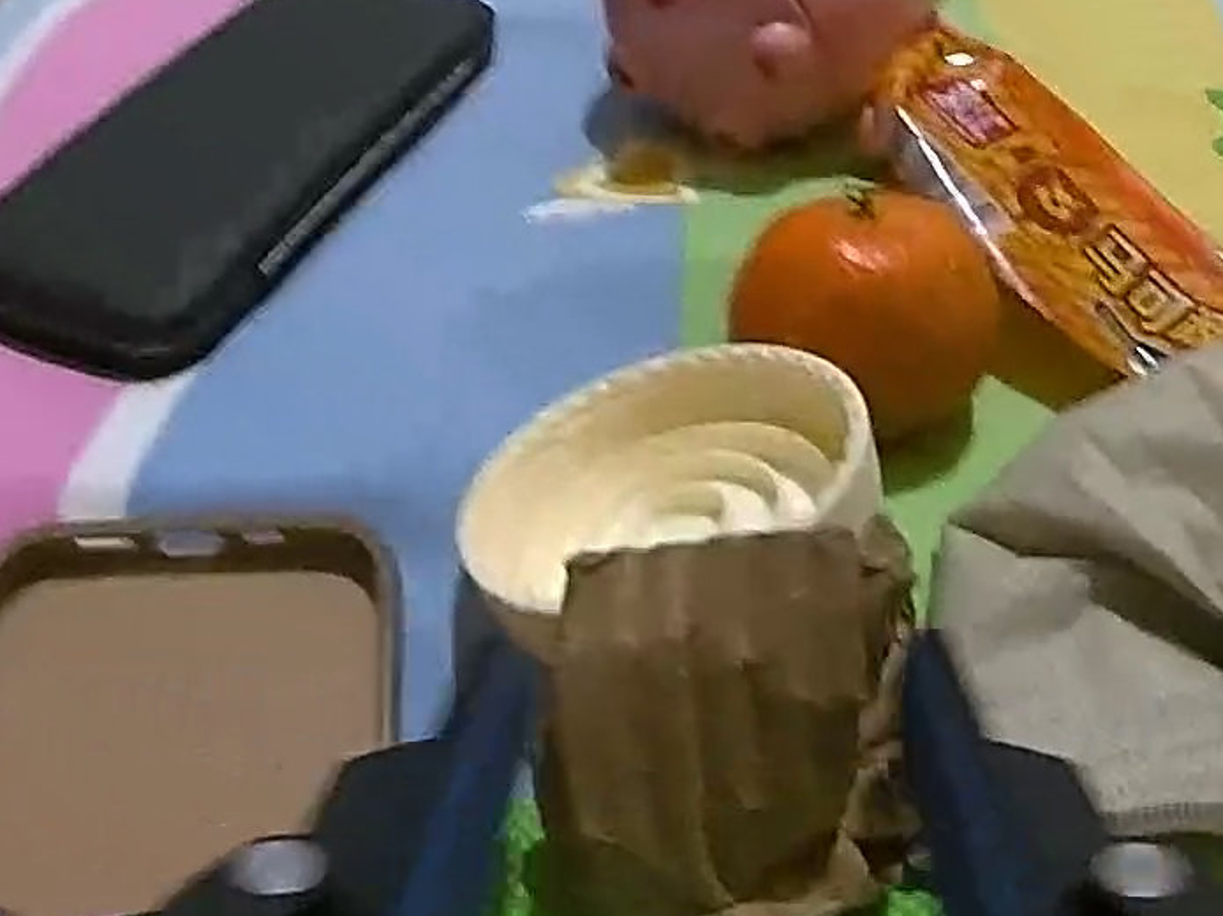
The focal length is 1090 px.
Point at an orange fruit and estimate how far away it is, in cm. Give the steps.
Pixel: (866, 309)
Edges: (768, 222), (984, 377)
Size in pixels = √((984 − 768)² + (377 − 222)²) = 266 px
True size ≈ 4.5 cm
Depth = focal length × true size ÷ size in pixels = 1090 × 4.5 ÷ 266 = 18.4 cm
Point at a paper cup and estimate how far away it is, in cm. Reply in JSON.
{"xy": [670, 487], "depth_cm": 15.7}
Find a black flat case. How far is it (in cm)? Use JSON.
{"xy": [231, 177], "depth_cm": 22.4}
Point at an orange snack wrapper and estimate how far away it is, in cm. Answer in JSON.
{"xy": [1148, 238], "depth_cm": 22.7}
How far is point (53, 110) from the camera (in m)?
0.257
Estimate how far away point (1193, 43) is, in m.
0.322
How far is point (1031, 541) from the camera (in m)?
0.159
